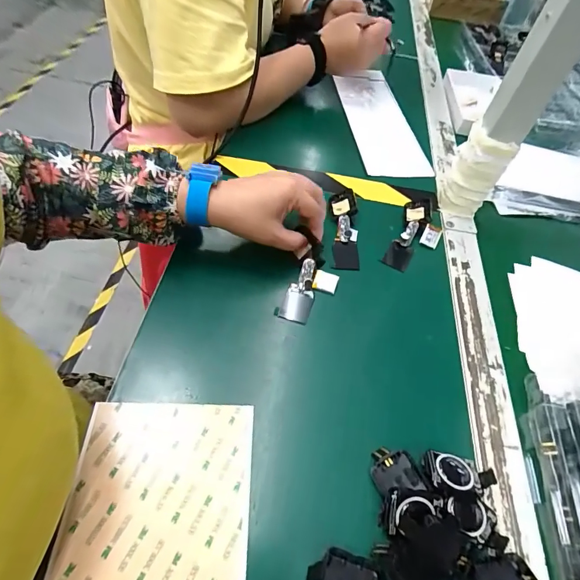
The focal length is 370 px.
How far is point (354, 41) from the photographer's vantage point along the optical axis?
0.545 metres

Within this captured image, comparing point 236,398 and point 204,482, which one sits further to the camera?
point 236,398

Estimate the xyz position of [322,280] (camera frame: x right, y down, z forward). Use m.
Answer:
(0.033, -0.009, 0.385)

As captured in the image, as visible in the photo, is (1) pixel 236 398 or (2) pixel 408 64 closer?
(1) pixel 236 398

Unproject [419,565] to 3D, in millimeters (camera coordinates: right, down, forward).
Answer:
(89, 188, 256)

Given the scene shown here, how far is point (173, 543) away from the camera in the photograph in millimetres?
251

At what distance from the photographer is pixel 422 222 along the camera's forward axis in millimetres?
435

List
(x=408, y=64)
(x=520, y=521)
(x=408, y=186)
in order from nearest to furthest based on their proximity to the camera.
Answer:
1. (x=520, y=521)
2. (x=408, y=186)
3. (x=408, y=64)

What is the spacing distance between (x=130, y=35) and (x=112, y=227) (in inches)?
14.89

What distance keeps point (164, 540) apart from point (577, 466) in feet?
0.999

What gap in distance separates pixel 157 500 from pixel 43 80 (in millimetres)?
2469

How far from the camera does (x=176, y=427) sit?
0.962 ft

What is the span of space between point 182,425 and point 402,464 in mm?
173

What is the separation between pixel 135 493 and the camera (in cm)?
26.6

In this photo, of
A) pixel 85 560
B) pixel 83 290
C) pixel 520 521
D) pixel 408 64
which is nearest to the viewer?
pixel 85 560

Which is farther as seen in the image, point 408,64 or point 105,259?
point 105,259

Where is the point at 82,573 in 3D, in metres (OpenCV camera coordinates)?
(-0.131, 0.179, 0.237)

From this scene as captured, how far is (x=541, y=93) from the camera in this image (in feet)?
1.133

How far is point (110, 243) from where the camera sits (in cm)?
119.9

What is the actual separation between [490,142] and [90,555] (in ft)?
1.627

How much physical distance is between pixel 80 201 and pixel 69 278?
1014 millimetres

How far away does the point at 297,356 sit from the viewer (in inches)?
13.82

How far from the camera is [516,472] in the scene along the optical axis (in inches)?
11.82
